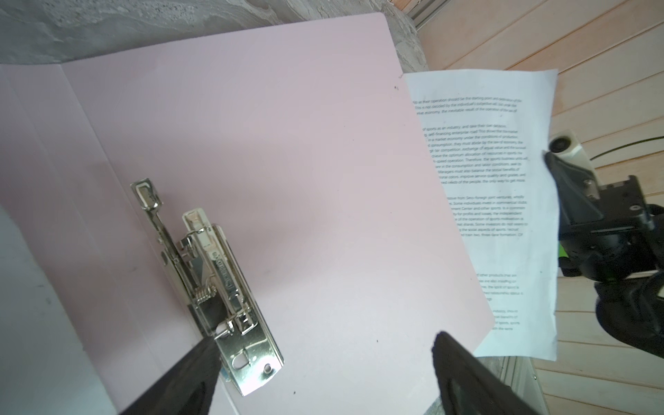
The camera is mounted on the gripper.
[request] Is the fingertip distance to the sheet at x=482, y=111 shorter than 48 centimeters? Yes or no?
[reply] yes
[request] For alignment with the silver clip at x=201, y=265, is a rightward move of the end effector required? Yes or no?
[reply] no
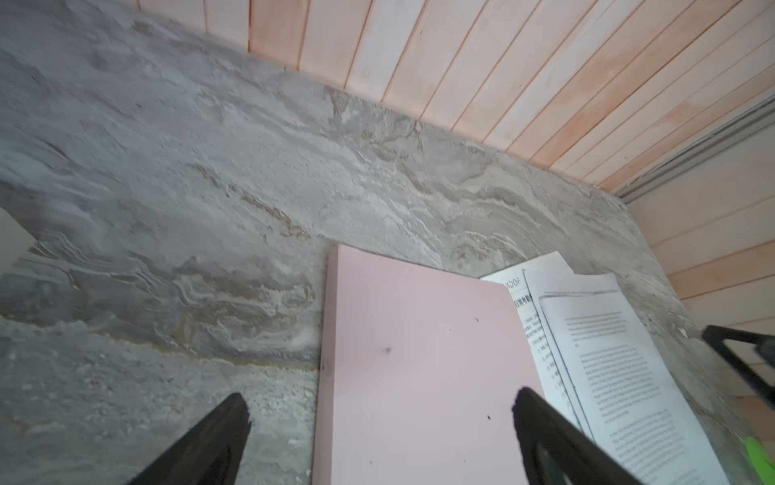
[request] Is the fingertip distance to the pale pink folder at x=426, y=361 shorter than 39 centimeters? Yes or no?
[reply] yes
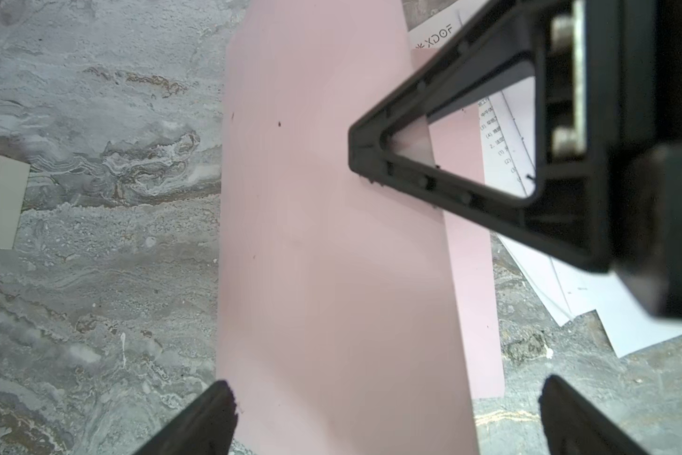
[request] Is the fingertip distance to the pale pink folder at x=475, y=334 shorter than 10 centimeters? Yes or no?
[reply] no
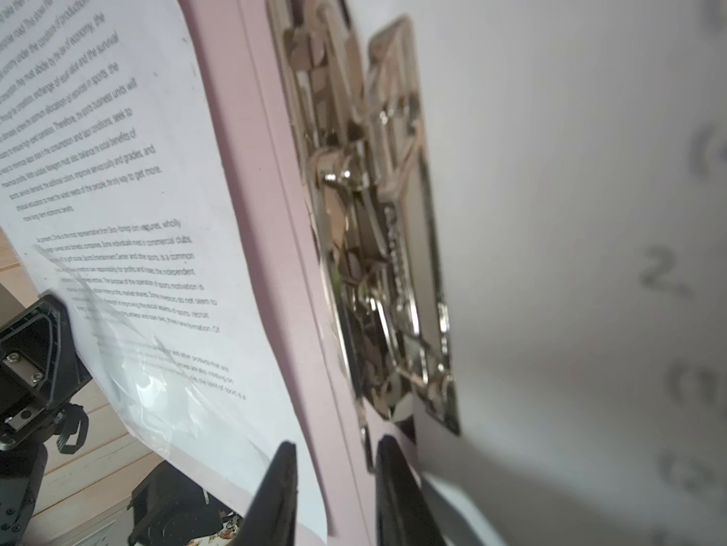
[request] Is the fingertip distance to the sheet at x=44, y=55 shorter than 9 centimeters? Yes or no?
[reply] no
